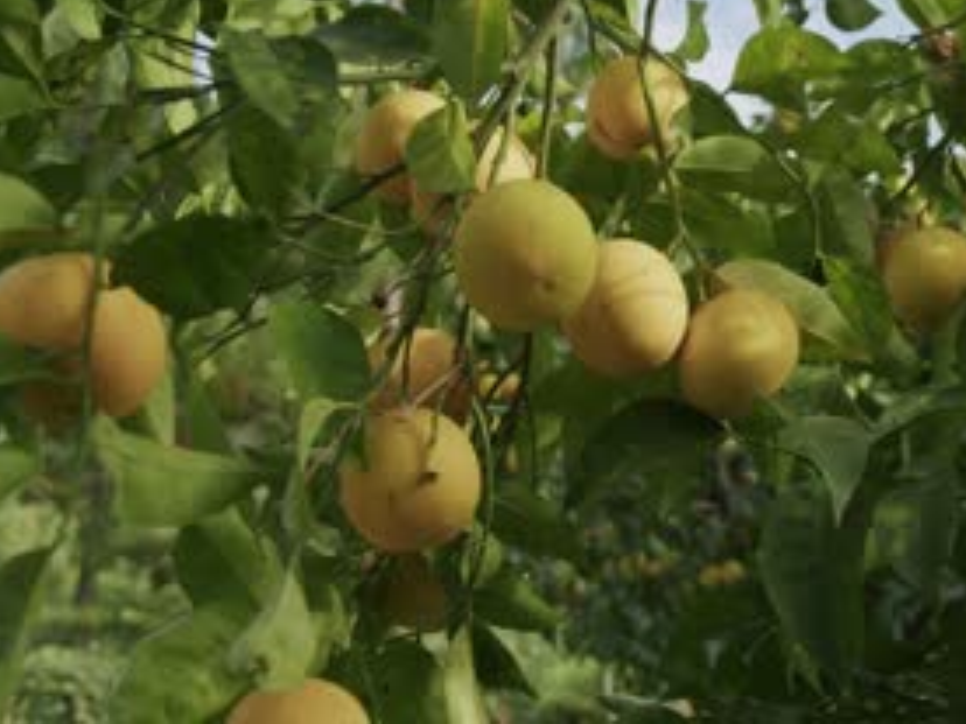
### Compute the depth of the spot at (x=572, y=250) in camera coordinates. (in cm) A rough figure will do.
133 centimeters

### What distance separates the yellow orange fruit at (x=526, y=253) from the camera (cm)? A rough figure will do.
131 centimeters

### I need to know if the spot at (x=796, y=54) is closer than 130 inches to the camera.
yep

